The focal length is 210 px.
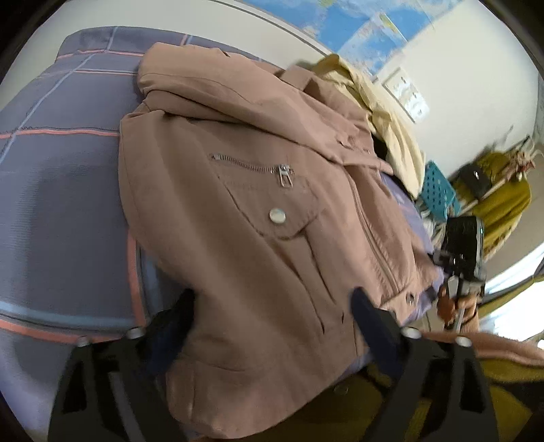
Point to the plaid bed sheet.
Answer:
(61, 190)

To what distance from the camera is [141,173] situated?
0.12 metres

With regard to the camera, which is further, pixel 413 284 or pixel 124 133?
pixel 413 284

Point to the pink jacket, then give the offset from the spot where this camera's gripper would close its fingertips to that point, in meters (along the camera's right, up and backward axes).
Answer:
(258, 217), offset (-0.011, 0.048, -0.033)

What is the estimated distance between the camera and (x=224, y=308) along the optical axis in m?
0.11

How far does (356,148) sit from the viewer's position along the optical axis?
13.27 inches

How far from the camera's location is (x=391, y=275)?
0.21 meters

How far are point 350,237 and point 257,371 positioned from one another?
0.16 metres

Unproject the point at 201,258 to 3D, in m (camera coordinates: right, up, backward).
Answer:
(-0.042, -0.014, -0.120)

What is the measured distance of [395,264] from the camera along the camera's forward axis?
22.5 cm

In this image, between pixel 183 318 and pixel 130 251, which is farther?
pixel 130 251

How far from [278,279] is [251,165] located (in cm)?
10.9

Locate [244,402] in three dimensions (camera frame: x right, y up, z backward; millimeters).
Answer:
(-16, -97, -93)

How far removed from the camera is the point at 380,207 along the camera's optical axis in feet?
0.86

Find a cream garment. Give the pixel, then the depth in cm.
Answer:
(390, 125), 38.1 cm

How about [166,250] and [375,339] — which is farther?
[166,250]

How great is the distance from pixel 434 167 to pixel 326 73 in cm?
76.3

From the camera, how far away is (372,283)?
0.20m

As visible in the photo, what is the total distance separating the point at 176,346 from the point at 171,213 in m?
0.08

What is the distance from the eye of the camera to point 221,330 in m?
0.10
